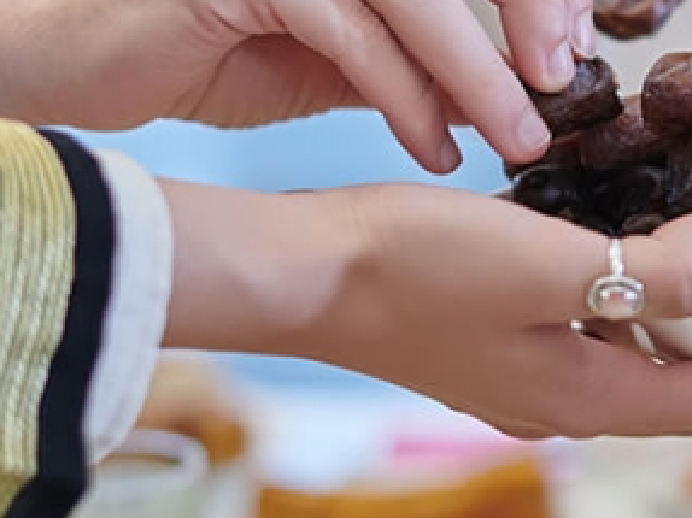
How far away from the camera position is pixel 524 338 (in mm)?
603

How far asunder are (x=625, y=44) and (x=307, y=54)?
0.47 feet

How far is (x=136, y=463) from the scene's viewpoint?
1022 mm

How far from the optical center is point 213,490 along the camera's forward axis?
1.40 metres

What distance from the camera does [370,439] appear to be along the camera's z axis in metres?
1.54

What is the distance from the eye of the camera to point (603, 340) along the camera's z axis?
622 mm

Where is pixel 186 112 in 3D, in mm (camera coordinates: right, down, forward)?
(-69, -64, 816)

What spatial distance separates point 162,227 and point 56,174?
36 millimetres

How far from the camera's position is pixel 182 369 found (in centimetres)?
152

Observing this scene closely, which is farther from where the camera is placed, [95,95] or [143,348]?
[95,95]

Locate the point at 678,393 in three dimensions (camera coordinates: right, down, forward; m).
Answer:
(0.11, 0.05, 0.61)

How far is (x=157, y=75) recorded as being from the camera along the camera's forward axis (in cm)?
77

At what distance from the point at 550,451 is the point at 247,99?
702 millimetres

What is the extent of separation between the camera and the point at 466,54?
0.63 m

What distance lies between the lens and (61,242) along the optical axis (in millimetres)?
541

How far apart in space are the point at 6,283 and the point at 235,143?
3464 millimetres

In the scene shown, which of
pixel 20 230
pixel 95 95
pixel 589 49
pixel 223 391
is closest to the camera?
pixel 20 230

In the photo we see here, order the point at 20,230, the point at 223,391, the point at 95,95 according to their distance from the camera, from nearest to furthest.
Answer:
1. the point at 20,230
2. the point at 95,95
3. the point at 223,391

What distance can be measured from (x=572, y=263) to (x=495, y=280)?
26 millimetres

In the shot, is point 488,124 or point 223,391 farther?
point 223,391

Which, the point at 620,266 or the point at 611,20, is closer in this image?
the point at 620,266

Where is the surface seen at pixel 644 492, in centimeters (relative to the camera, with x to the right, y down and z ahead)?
(21, 17, 129)

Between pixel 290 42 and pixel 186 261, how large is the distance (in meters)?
0.25
